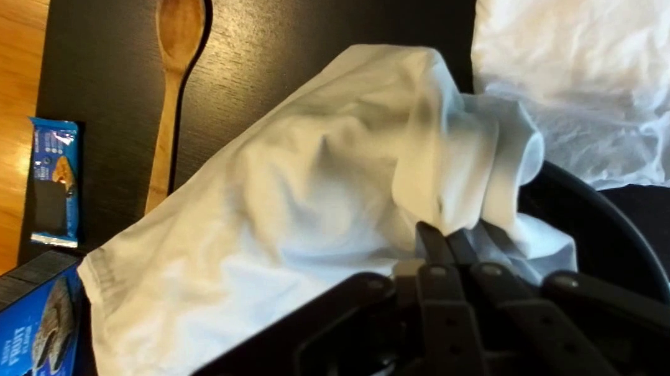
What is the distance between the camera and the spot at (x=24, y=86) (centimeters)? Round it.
Approx. 121 cm
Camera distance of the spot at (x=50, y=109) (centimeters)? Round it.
Approx. 49 cm
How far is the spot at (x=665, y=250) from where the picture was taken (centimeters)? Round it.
Approx. 47 cm
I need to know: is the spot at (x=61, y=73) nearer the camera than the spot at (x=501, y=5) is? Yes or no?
No
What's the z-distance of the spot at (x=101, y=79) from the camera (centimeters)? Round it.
Approx. 48 cm
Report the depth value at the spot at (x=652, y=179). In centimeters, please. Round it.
Approx. 43 cm
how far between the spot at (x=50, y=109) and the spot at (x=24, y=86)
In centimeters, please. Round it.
Approx. 89 cm
